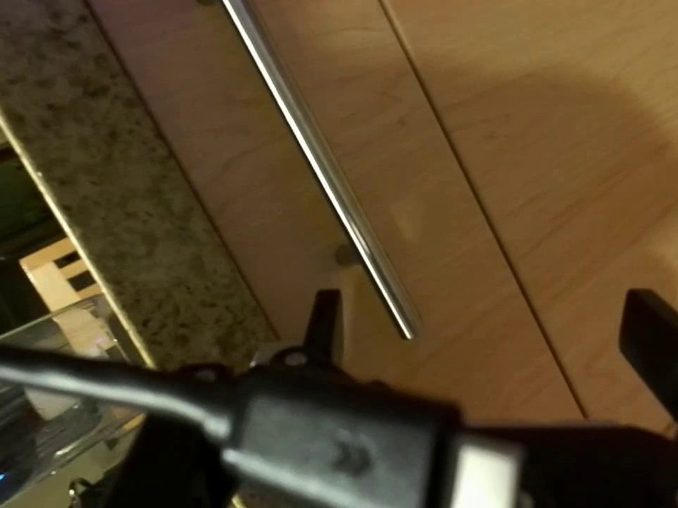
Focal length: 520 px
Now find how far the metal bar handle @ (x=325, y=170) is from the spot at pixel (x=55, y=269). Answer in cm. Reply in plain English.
As the crow flies, the spot at pixel (x=55, y=269) to the metal bar handle @ (x=325, y=170) is 116.2 cm.
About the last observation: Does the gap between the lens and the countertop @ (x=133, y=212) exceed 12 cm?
Yes.
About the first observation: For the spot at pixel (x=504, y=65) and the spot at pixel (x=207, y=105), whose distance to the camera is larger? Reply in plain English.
Out of the spot at pixel (x=504, y=65) and the spot at pixel (x=207, y=105), the one further from the camera is the spot at pixel (x=504, y=65).
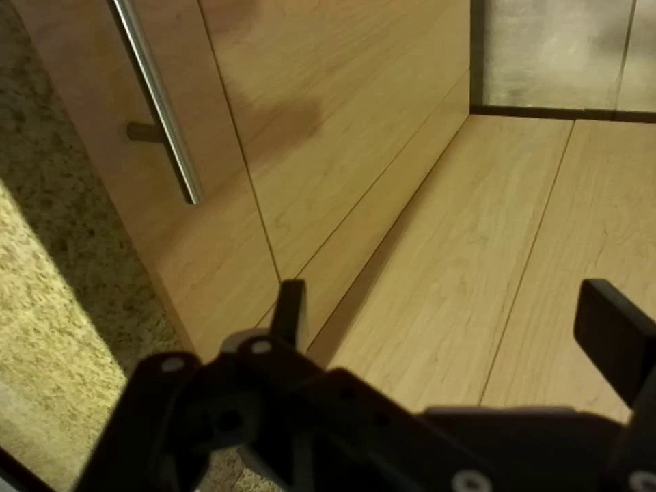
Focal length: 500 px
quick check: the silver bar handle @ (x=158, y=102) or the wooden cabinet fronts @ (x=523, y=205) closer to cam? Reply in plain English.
Between the silver bar handle @ (x=158, y=102) and the wooden cabinet fronts @ (x=523, y=205), the lens is nearest to the silver bar handle.
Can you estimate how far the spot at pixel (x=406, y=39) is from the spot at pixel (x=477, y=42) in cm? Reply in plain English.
From the spot at pixel (x=477, y=42) to the spot at pixel (x=406, y=39) it is 34.7 cm.
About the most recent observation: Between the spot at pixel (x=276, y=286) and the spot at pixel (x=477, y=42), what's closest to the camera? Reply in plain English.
Of the spot at pixel (x=276, y=286) and the spot at pixel (x=477, y=42), nearest the camera position is the spot at pixel (x=276, y=286).
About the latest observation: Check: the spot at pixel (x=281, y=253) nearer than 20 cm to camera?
No.
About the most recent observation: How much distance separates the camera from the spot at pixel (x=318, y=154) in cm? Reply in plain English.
Looking through the camera, the spot at pixel (x=318, y=154) is about 45.4 cm away.
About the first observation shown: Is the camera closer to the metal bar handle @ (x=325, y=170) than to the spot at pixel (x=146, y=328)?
No.
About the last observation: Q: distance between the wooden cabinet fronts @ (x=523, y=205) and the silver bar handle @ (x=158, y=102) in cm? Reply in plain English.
Taking depth into account, the wooden cabinet fronts @ (x=523, y=205) and the silver bar handle @ (x=158, y=102) are 50.8 cm apart.
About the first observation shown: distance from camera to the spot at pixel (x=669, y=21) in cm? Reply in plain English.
In camera coordinates, the spot at pixel (x=669, y=21) has a depth of 32.2 cm.
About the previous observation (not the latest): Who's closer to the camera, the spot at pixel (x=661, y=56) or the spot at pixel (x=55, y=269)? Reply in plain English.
Between the spot at pixel (x=661, y=56) and the spot at pixel (x=55, y=269), the one more in the foreground is the spot at pixel (x=661, y=56).
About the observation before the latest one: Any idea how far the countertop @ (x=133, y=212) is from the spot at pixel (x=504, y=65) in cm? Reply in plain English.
Going straight from the countertop @ (x=133, y=212) to the spot at pixel (x=504, y=65) covers 20.2 cm.
